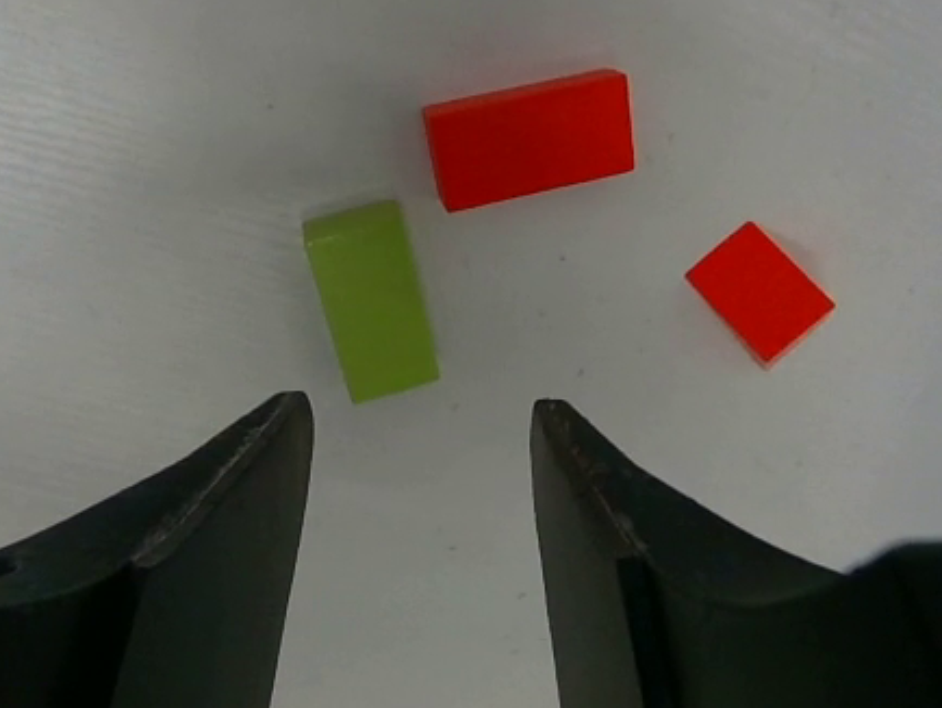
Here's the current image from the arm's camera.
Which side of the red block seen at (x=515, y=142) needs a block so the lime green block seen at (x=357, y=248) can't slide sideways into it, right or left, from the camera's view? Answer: Left
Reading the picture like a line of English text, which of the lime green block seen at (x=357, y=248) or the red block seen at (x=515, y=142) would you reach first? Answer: The lime green block
